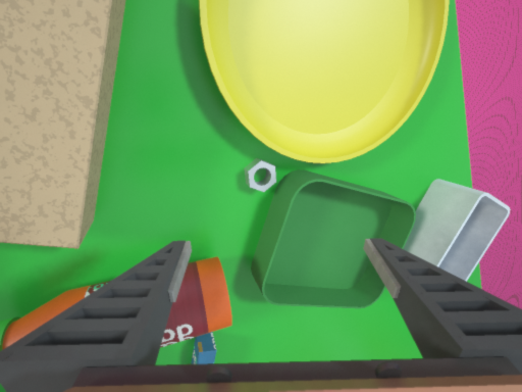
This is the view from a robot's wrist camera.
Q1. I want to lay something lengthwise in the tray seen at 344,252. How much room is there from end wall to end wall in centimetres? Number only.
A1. 11.5

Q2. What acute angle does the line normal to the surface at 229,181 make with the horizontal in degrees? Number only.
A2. 90

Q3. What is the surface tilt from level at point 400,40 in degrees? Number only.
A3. 0

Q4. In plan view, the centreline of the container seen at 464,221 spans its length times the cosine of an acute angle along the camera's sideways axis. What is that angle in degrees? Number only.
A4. 63

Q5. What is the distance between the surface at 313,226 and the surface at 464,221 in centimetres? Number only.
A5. 12.1

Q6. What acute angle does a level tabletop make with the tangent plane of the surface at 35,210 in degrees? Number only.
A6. 0

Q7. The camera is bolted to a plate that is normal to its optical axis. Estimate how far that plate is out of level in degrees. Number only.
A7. 27

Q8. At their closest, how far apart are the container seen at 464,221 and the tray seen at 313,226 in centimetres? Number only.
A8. 2.4

